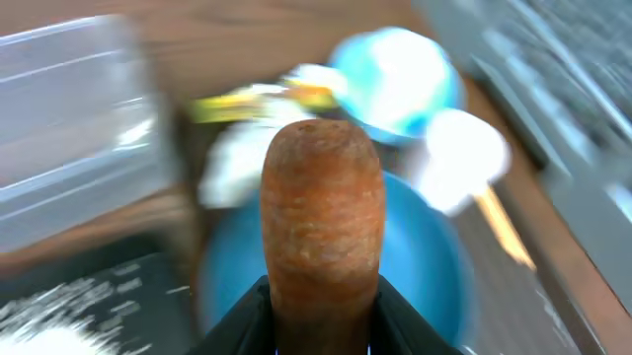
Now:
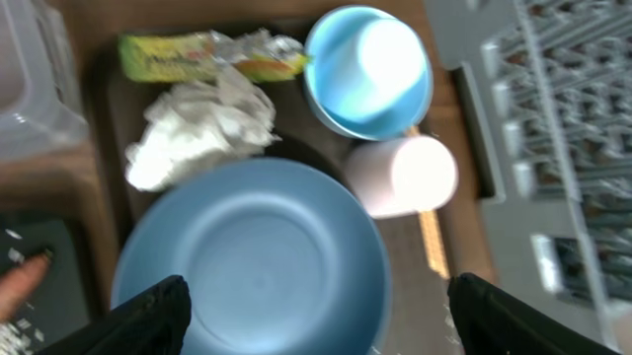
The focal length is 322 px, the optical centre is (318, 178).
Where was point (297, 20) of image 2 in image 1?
hidden
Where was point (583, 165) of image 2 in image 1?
out of view
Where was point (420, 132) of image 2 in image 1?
hidden
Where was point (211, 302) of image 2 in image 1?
hidden
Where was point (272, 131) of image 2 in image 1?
hidden
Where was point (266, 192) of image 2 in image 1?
hidden
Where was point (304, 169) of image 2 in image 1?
hidden
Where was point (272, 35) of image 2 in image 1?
hidden
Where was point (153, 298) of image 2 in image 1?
on the gripper
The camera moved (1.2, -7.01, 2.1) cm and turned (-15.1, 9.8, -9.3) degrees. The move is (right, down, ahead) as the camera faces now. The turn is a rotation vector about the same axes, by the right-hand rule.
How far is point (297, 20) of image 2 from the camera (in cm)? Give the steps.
Match in image 1: hidden, so can't triangulate
Depth by eye: about 31.3 cm
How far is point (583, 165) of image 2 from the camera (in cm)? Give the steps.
Match in image 1: out of view, so can't triangulate
Depth by eye: about 39.4 cm
